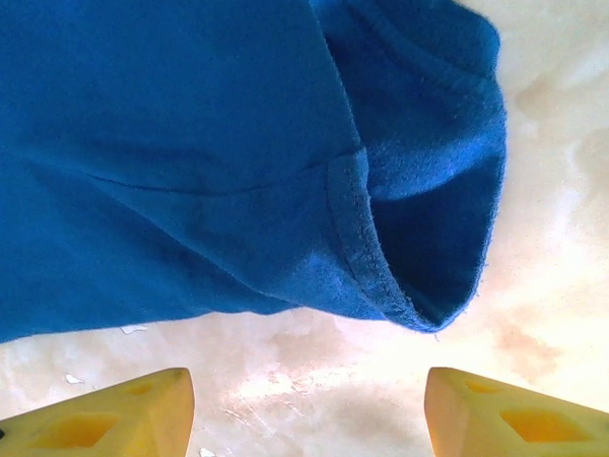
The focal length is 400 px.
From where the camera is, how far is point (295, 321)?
0.534 ft

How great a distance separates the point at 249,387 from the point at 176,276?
6.1cm

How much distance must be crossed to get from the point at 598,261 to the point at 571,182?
0.091 feet

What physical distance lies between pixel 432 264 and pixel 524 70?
6.8 cm

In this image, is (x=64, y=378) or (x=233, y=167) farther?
(x=64, y=378)

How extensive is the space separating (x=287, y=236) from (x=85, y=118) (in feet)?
0.310

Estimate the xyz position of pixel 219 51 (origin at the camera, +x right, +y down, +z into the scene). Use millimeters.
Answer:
(-28, -60, 135)

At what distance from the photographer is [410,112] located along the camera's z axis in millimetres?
125

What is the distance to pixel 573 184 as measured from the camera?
0.417ft

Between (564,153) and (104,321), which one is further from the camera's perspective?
(104,321)

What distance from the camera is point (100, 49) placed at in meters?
0.148

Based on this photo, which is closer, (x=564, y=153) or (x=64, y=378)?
(x=564, y=153)

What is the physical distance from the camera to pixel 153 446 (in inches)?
2.77

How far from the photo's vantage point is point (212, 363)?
178 millimetres

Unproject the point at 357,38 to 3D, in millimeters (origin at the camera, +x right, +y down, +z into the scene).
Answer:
(17, -62, 131)

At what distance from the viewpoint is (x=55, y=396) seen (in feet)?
0.692

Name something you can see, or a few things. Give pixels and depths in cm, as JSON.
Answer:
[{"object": "t-shirt", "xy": [185, 141], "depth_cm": 14.3}]

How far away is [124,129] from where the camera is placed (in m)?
0.151
